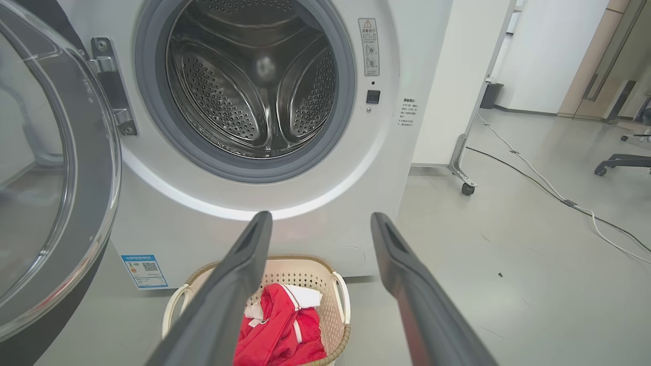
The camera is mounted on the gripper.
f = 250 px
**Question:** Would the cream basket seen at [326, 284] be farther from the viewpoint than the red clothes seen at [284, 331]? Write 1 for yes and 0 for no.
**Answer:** 1

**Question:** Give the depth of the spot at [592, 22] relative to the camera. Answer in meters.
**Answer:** ~2.460 m

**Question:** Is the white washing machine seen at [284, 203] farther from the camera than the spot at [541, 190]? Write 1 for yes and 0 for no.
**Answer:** 0

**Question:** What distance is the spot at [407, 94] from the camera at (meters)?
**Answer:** ~0.412 m

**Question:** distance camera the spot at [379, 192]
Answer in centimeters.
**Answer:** ~51.9 cm

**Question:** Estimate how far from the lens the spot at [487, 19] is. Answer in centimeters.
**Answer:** ~90.4 cm

